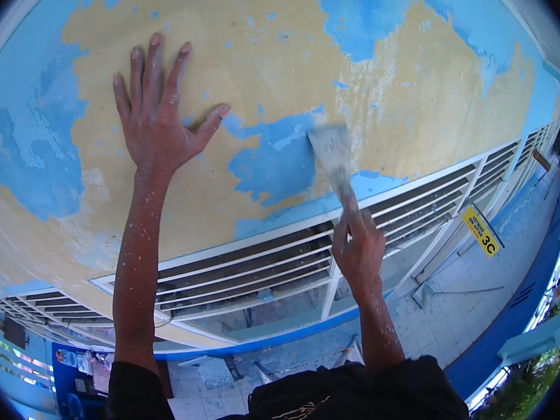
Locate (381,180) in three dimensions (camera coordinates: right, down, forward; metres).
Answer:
(0.240, -0.069, 0.464)

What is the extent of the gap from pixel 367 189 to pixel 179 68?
0.438 meters

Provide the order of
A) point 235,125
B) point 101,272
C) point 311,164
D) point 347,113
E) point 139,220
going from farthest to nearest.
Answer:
point 101,272, point 311,164, point 347,113, point 235,125, point 139,220

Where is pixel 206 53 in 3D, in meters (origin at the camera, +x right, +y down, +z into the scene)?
(-0.086, -0.184, 0.194)

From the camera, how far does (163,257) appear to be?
0.452 m

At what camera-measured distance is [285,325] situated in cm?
167.1

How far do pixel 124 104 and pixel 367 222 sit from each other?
1.266 ft

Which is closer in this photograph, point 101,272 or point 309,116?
point 309,116

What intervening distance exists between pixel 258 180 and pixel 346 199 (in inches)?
5.90

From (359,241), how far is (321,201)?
0.172 metres

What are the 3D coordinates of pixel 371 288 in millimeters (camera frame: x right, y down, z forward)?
(149, 129, 313)

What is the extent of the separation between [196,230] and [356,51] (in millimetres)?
426

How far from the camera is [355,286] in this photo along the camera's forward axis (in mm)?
322

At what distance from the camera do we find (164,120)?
0.205 m

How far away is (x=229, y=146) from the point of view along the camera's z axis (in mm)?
302

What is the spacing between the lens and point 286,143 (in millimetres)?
323

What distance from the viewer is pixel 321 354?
2.519 meters

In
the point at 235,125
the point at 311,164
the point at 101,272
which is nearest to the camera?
the point at 235,125

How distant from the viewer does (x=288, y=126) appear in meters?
0.302

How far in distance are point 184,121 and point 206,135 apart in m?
0.040

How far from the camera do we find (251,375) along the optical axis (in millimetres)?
2456

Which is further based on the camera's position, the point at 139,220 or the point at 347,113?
the point at 347,113

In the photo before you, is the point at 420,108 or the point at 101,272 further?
the point at 101,272
